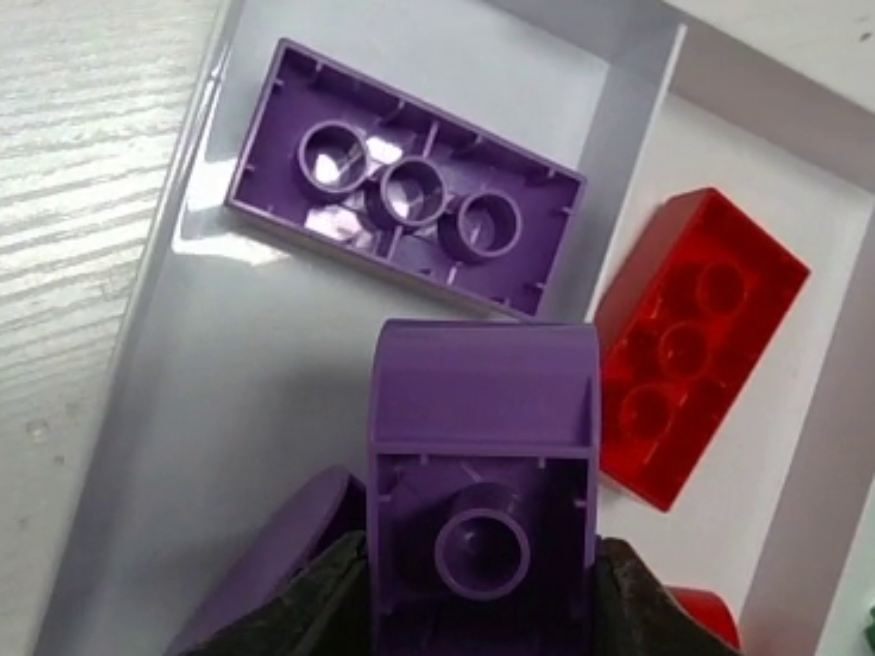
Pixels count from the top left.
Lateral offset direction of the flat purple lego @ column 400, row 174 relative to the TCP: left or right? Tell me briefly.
That's left.
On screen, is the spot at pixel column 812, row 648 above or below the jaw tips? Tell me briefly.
In the image, the spot at pixel column 812, row 648 is below the jaw tips.
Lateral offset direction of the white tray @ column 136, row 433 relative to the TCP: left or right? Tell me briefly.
That's left.
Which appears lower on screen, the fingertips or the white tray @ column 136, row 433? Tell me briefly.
In the picture, the fingertips appear lower than the white tray @ column 136, row 433.
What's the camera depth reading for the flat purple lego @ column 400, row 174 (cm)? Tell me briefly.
The camera is 18.0 cm from the flat purple lego @ column 400, row 174.
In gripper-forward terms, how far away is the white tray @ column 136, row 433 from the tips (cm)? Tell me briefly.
Close to 3.9 cm.
